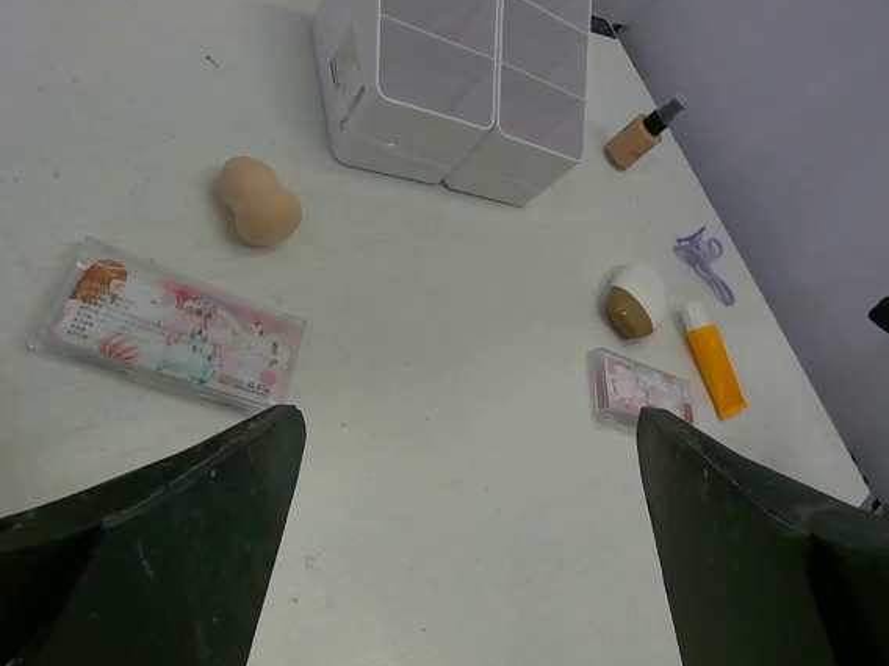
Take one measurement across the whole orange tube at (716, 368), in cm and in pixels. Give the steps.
True size ≈ 11.8 cm
Edges: (690, 303), (735, 415)
Size in the image = sqrt((735 - 690)^2 + (415 - 303)^2) = 121 px
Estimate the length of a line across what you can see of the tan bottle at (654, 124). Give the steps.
True size ≈ 9.6 cm
Edges: (609, 162), (684, 100)
Size in the image = sqrt((684 - 609)^2 + (162 - 100)^2) = 97 px
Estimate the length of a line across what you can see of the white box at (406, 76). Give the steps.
True size ≈ 12.6 cm
Edges: (321, 76), (495, 76)
Size in the image = 495 - 321 = 174 px
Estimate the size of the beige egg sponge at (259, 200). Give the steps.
True size ≈ 5.5 cm
Edges: (237, 157), (282, 242)
Size in the image = sqrt((282 - 237)^2 + (242 - 157)^2) = 96 px
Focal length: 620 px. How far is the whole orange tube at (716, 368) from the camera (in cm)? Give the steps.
Depth = focal length * true size / size in the image = 620 * 11.8 / 121 = 60.5 cm
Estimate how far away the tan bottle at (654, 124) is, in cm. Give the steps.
Depth = focal length * true size / size in the image = 620 * 9.6 / 97 = 61.4 cm
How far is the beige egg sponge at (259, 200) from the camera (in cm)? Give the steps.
Depth = focal length * true size / size in the image = 620 * 5.5 / 96 = 35.5 cm
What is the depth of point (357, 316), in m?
0.39
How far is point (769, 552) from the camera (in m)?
0.08
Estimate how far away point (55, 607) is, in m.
0.07
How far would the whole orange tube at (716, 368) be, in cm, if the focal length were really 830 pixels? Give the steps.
Depth = focal length * true size / size in the image = 830 * 11.8 / 121 = 80.9 cm
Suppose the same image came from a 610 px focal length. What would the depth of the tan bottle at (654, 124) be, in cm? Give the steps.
Depth = focal length * true size / size in the image = 610 * 9.6 / 97 = 60.4 cm
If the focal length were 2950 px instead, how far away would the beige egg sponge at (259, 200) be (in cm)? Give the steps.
Depth = focal length * true size / size in the image = 2950 * 5.5 / 96 = 169.0 cm
